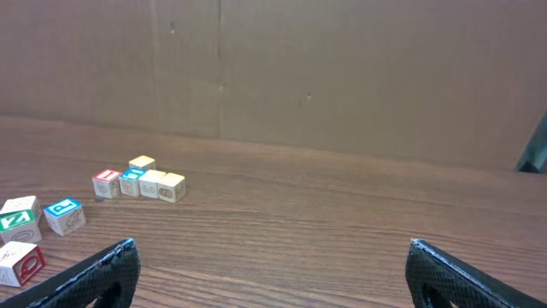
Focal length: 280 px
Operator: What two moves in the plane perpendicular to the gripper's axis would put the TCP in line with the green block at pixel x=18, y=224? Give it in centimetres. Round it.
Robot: left: 29cm, then down: 13cm
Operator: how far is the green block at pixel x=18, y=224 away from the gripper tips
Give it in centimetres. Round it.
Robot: 36cm
